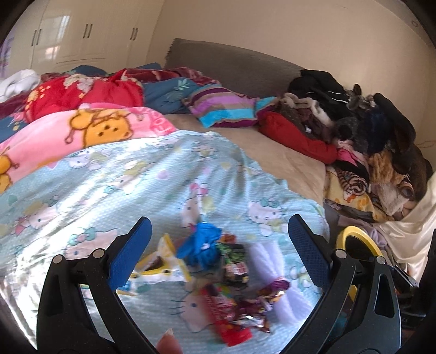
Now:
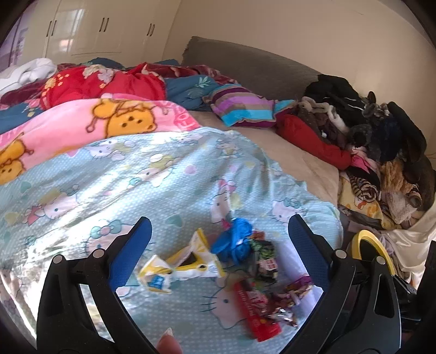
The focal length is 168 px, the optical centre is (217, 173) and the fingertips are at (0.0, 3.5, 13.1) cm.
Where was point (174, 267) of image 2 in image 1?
[139, 271]
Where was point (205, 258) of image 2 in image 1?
[170, 263]
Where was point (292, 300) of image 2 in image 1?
[262, 306]
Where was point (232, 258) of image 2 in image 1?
[199, 263]
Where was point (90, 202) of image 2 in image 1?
[68, 211]
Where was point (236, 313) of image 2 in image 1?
[204, 317]
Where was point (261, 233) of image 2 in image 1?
[232, 236]
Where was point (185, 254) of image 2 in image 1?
[152, 259]
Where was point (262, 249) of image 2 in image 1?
[232, 253]
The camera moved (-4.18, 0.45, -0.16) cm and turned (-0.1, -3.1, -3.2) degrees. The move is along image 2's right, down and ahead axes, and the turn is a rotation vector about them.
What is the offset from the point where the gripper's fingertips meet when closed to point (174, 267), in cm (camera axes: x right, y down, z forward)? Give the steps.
In image 1: (139, 271)
Lens distortion: too large to triangulate
Depth by eye ≈ 17.3 cm
Right of the camera ≈ -5.2 cm
Down from the camera ≈ 11.2 cm
Offset = (right, down, depth) − fingertips = (-5.2, 11.2, 17.3) − (0.0, 3.5, 13.1) = (-5.2, 7.7, 4.2) cm
Would closing now pinch that exact spot? no
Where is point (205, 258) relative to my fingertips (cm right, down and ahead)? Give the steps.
In image 1: (170, 263)
Lens distortion: too large to triangulate
Depth by eye ≈ 19.8 cm
Right of the camera ≈ -1.7 cm
Down from the camera ≈ 11.0 cm
Offset = (right, down, depth) − fingertips = (-1.7, 11.0, 19.8) − (0.0, 3.5, 13.1) = (-1.7, 7.5, 6.7) cm
Would closing now pinch that exact spot? no
